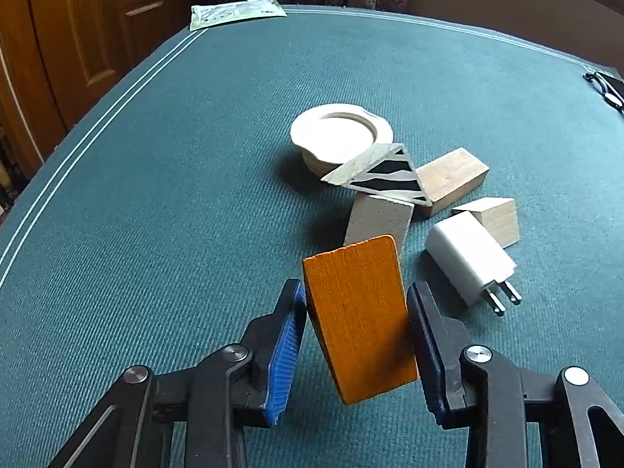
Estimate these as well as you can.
(1) Range to the black phone?
Solution: Approximately 41.3 cm
(2) Range to the white plug?
Solution: Approximately 16.0 cm
(3) Range to the brown block near 358,310?
Solution: Approximately 9.8 cm
(4) Tell me how wide the brown block near 358,310 is.
Solution: Approximately 2.8 cm
